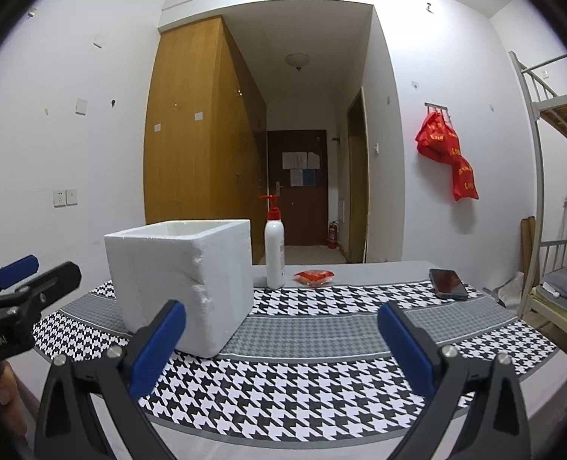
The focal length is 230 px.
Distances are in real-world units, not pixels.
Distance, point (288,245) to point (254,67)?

294.9 cm

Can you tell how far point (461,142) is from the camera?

118.5 cm

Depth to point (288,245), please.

412.0 cm

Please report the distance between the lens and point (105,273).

110.8 cm

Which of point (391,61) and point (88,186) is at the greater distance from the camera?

Point (391,61)

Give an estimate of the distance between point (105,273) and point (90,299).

99.1 cm

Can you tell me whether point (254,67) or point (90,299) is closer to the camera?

Point (90,299)

